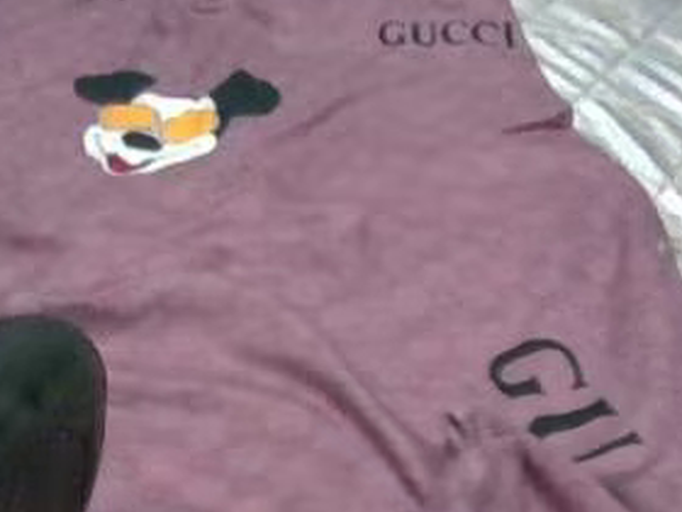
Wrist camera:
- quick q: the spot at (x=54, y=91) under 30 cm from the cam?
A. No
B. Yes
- A.
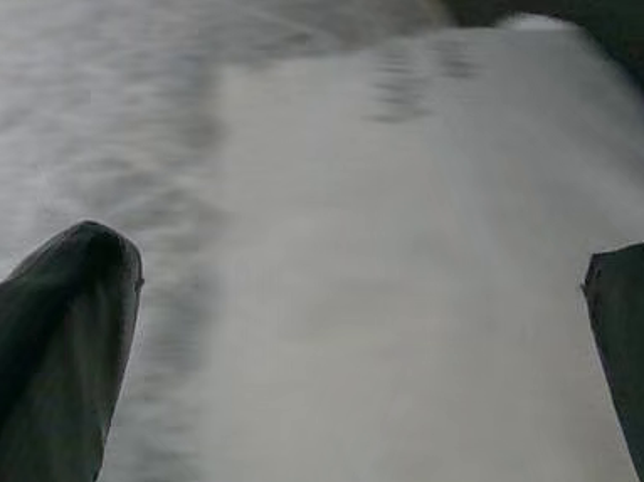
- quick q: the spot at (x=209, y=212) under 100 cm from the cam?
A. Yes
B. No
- A.
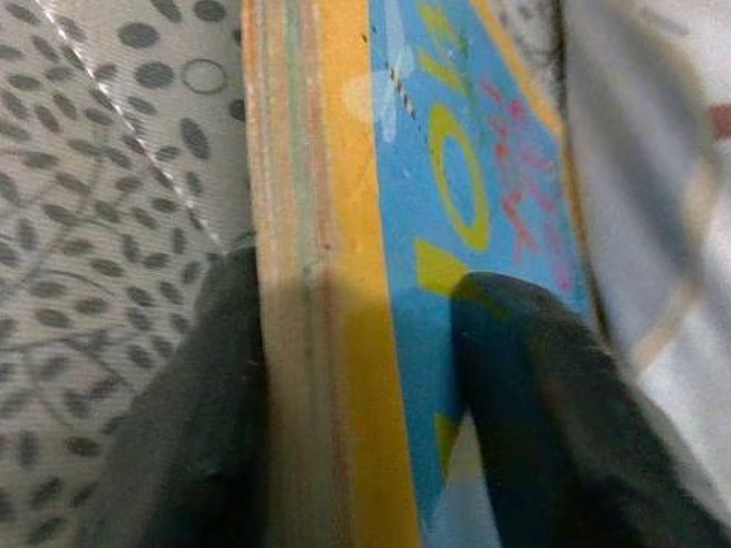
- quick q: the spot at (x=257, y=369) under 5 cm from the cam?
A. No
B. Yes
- A.
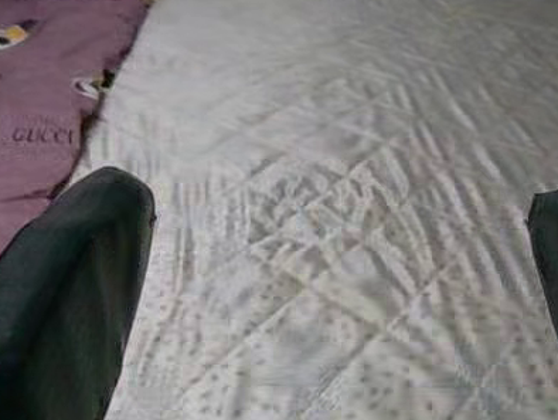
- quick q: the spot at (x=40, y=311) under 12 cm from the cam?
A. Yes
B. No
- A.
